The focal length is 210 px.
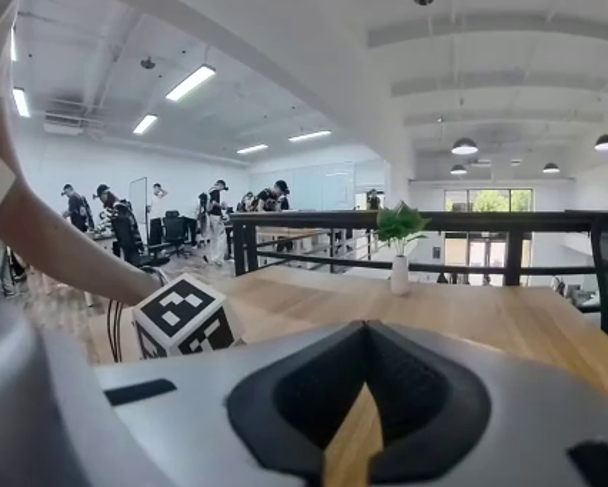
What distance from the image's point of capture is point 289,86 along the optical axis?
1.68m

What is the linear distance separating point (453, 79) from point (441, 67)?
0.43 meters

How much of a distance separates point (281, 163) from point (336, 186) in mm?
1866

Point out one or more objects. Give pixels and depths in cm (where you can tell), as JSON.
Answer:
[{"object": "table", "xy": [504, 322], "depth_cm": 35.6}, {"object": "small potted plant", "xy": [397, 239]}]

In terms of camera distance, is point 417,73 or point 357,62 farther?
point 417,73

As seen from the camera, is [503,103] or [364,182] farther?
[364,182]

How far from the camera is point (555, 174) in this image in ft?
10.03

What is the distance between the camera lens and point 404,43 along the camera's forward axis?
215.2 centimetres

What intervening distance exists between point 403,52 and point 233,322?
4026 mm

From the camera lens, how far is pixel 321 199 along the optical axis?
577.3 cm

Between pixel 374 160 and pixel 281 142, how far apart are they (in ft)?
8.88

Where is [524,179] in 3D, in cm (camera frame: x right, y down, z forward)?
(587.7, -164.6, 368.7)

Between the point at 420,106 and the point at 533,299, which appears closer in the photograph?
the point at 533,299

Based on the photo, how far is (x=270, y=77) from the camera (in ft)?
5.06

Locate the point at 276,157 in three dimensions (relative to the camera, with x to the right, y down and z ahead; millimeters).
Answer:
(-913, -2541, 6315)

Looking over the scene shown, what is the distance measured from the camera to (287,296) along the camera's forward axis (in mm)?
706

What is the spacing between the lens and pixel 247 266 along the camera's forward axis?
1471 mm

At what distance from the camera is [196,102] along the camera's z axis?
4211 millimetres
